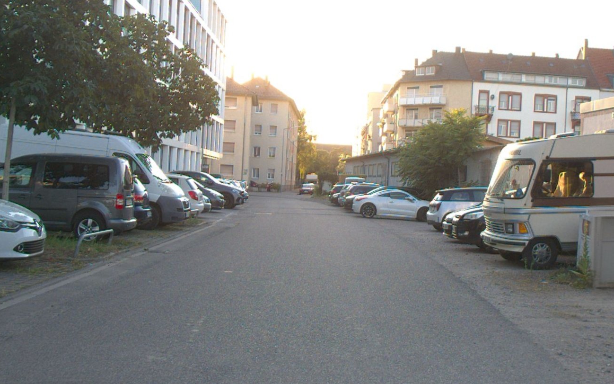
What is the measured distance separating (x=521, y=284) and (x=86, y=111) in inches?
316

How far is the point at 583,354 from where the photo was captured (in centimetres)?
725

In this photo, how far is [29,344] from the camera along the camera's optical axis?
7163mm

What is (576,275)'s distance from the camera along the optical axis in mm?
13508

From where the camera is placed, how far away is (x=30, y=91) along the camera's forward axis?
12.8 m

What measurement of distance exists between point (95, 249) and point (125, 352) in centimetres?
779

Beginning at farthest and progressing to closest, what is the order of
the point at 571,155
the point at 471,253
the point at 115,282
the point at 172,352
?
the point at 471,253, the point at 571,155, the point at 115,282, the point at 172,352

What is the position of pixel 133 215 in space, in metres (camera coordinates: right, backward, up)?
(-3.82, -16.93, -0.49)

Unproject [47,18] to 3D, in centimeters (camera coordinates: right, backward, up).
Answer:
(-450, -1330, 287)

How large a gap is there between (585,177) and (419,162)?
77.0ft

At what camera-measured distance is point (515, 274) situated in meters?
13.8

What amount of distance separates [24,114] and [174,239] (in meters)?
6.88

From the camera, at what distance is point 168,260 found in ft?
47.4

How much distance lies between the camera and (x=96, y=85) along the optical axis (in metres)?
13.0

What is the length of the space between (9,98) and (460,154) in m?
23.0

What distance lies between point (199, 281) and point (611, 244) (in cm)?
785

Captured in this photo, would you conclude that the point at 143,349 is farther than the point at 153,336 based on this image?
No

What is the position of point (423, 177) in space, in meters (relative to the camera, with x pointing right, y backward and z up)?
(6.20, -40.43, 0.71)

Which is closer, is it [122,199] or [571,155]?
[571,155]

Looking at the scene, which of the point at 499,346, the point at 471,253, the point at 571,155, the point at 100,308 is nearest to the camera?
the point at 499,346

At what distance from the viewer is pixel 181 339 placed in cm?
755

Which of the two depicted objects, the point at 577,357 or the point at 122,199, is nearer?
the point at 577,357

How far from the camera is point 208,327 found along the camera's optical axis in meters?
8.08
